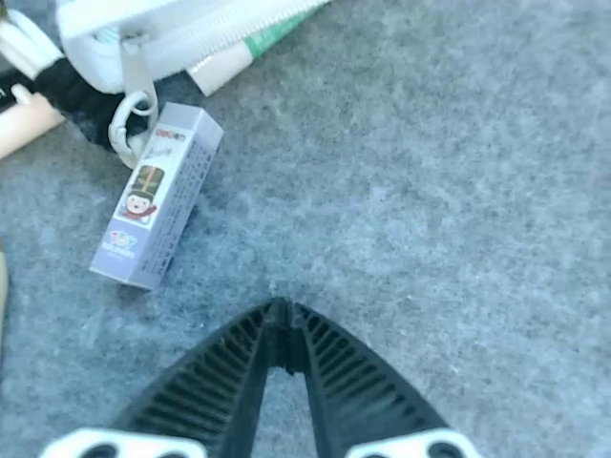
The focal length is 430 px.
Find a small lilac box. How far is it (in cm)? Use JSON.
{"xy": [158, 196], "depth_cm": 13.3}
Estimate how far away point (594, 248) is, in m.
0.139
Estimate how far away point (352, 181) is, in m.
0.148
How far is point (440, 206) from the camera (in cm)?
14.4
